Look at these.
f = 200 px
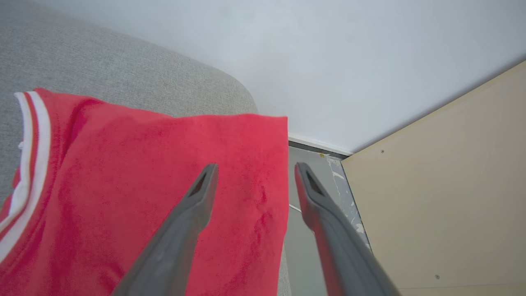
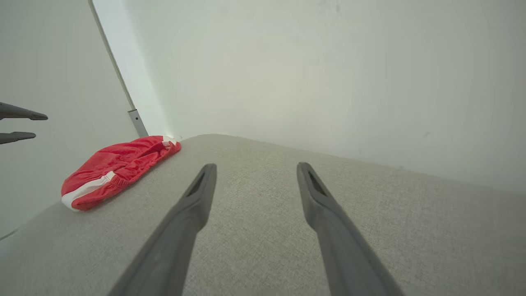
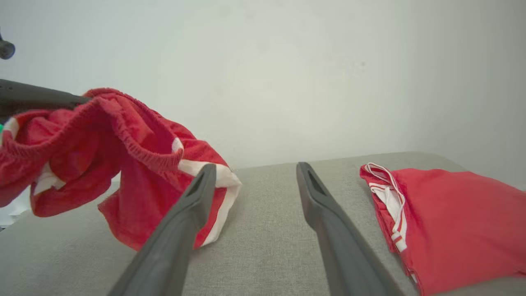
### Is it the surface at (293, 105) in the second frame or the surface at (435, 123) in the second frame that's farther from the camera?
surface at (293, 105) in the second frame

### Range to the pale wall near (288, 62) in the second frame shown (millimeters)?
523

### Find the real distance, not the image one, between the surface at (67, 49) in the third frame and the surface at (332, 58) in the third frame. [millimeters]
828

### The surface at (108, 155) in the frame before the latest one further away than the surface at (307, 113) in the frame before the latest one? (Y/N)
N

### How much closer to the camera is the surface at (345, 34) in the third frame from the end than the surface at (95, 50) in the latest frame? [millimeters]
127

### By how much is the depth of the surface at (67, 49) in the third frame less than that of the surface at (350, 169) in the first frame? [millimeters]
407

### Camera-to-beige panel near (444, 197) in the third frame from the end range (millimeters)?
689

